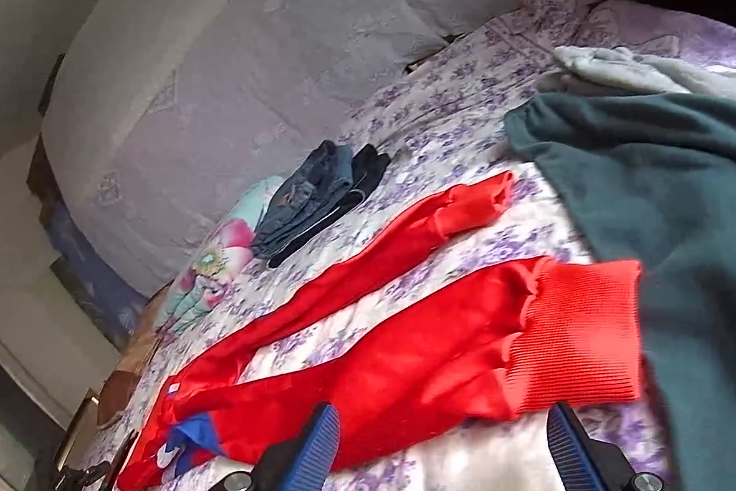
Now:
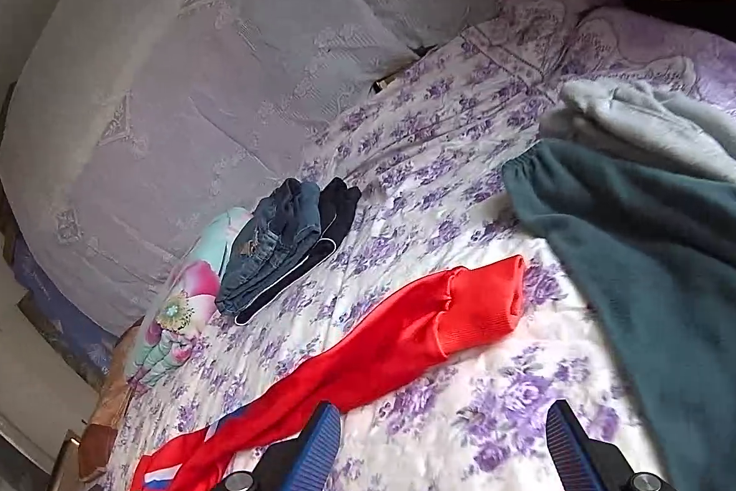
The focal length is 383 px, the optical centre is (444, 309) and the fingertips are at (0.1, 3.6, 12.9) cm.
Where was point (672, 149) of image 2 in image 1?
[627, 80]
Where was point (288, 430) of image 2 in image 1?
[307, 319]
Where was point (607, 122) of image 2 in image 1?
[584, 72]
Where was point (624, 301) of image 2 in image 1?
[583, 184]
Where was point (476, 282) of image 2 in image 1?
[471, 190]
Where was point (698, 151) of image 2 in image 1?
[647, 80]
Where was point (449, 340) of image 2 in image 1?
[446, 223]
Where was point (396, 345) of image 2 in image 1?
[403, 233]
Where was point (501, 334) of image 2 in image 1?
[487, 216]
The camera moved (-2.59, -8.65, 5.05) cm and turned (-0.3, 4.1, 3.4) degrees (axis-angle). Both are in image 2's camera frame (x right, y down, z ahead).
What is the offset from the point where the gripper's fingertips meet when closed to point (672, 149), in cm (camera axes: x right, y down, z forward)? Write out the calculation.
Same point in image 1: (627, 80)
Lens distortion: significant, but it mostly cancels in the depth
Without the rotation = (627, 80) rotated by (0.3, -4.1, -3.4) degrees = (582, 75)
Parallax in x = 582 - 672 = -90 px
Pixels from centre = 582 - 444 = 138 px
Depth = (focal length × move right - pixels from centre × move ahead) / parallax = (383 × (-2.59) - 138 × 5.05) / (-90) = (-991.97 - 696.9) / (-90) = -1688.87 / (-90) = 18.8 cm
Right of the camera ≈ 13.9 cm
Down from the camera ≈ -9.8 cm
From the fingertips = (right, down, depth) - fingertips = (13.9, -9.8, 18.8) - (0.1, 3.6, 12.9) = (13.8, -13.4, 5.9) cm
Would the fingertips close on that exact spot? no
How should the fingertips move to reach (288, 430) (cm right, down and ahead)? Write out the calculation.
Same point in image 1: (307, 319)
Lens distortion: too large to triangulate
Estimated depth ≈ 30.1 cm
Right of the camera ≈ -13.5 cm
Down from the camera ≈ 10.5 cm
From the fingertips = (right, down, depth) - fingertips = (-13.5, 10.5, 30.1) - (0.1, 3.6, 12.9) = (-13.6, 6.9, 17.2) cm
Would the fingertips close on that exact spot? no
